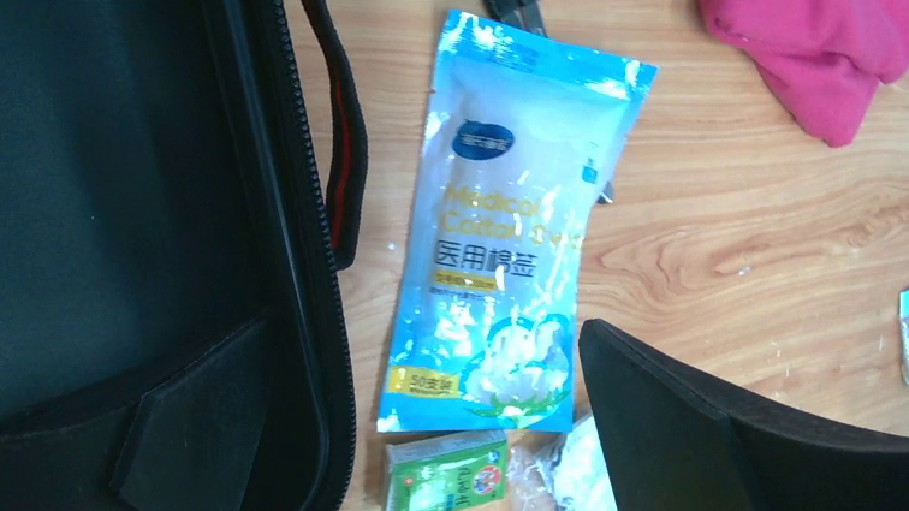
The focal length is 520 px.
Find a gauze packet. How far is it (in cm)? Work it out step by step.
Position in the image: (535, 105)
Opposite edges: (459, 429), (551, 41)
Apparent size = √((551 - 459)² + (429 - 41)²) = 399 px
True size ≈ 17.3 cm
Depth = focal length · true size / apparent size = 520 · 17.3 / 399 = 22.5 cm
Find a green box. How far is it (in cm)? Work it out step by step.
Position in the image: (444, 469)
Opposite edges: (385, 488), (505, 467)
Apparent size = √((505 - 385)² + (488 - 467)²) = 122 px
True size ≈ 5.7 cm
Depth = focal length · true size / apparent size = 520 · 5.7 / 122 = 24.3 cm
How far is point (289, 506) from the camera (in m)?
0.137
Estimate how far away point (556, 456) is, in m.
0.256
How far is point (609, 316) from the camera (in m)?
0.271
